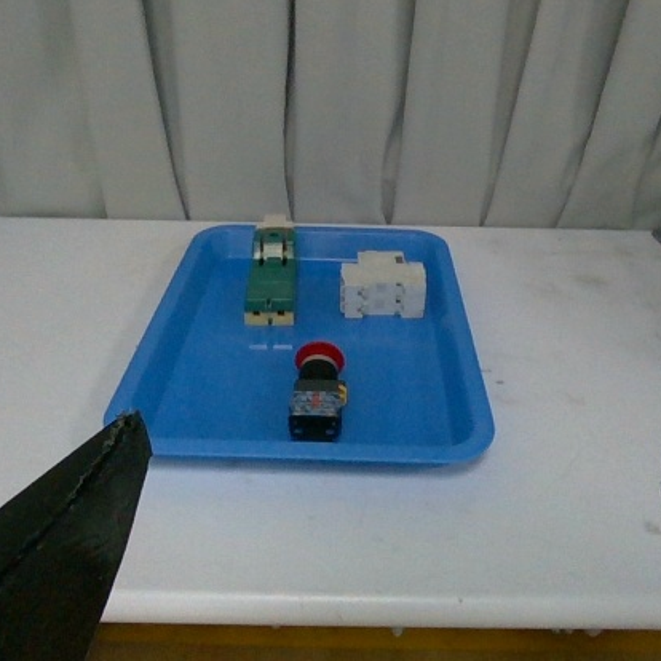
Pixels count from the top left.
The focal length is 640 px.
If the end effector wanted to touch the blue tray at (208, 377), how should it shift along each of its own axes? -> 11.3 centimetres to the left; 25.2 centimetres down; 33.3 centimetres forward
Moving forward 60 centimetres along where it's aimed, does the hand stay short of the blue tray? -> no
